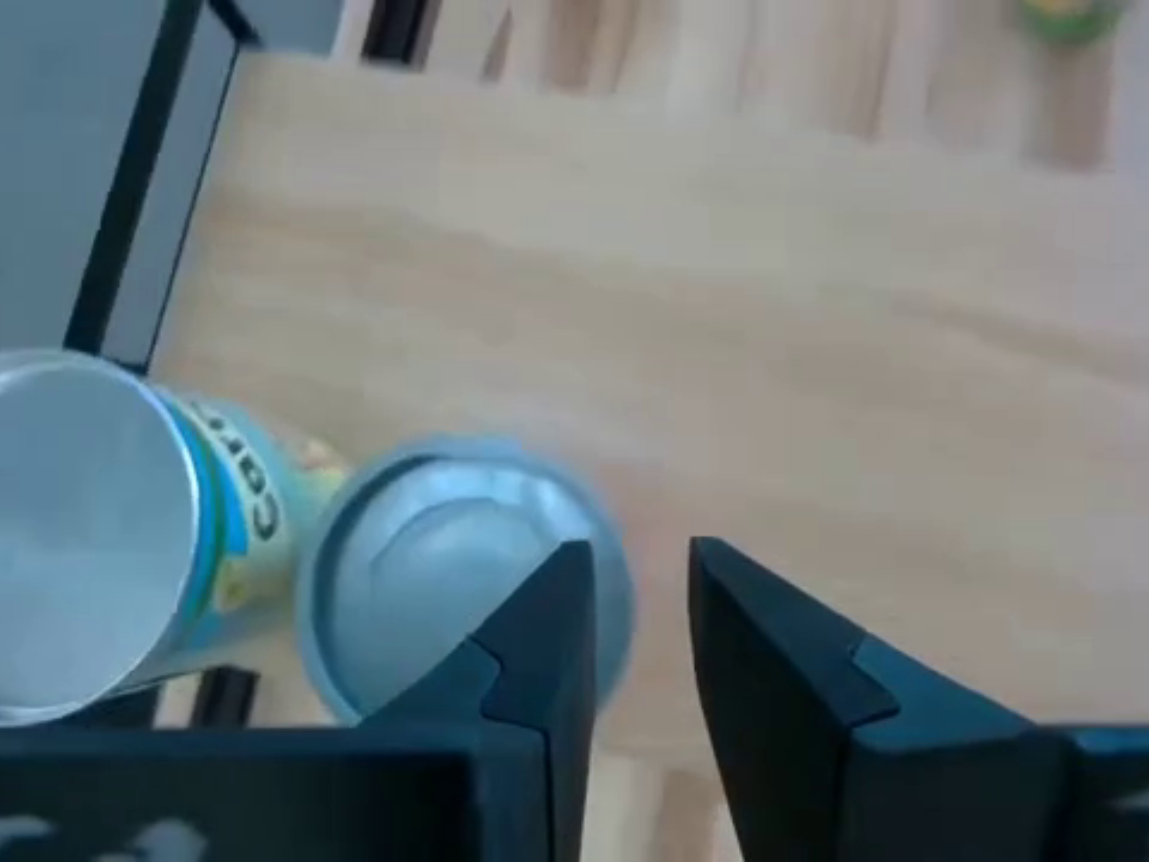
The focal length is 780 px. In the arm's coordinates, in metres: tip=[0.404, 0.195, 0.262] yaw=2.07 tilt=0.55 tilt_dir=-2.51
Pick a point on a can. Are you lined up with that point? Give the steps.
Can: at (451, 516)
Spot straight below the gripper: (639, 585)
Gap right in the picture ≈ -0.037 m
Gap up in the picture ≈ 0.012 m
Picture right, in the arm's axes = (cos(yaw), sin(yaw)) = (cos(2.07), sin(2.07)) = (-0.479, 0.878)
Picture up, in the arm's axes = (-sin(yaw), cos(yaw)) = (-0.878, -0.479)
Move = gap right × picture right + gap up × picture up = -0.037 × (-0.479, 0.878) + 0.012 × (-0.878, -0.479) = (0.007, -0.038) m
Target = tip + move = (0.404, 0.195) + (0.007, -0.038) = (0.411, 0.157) m
Distance to move = √(0.007² + (-0.038)²) = 0.039 m
Lined up (within 0.02 m)? 0.039 ≥ 0.02, so no
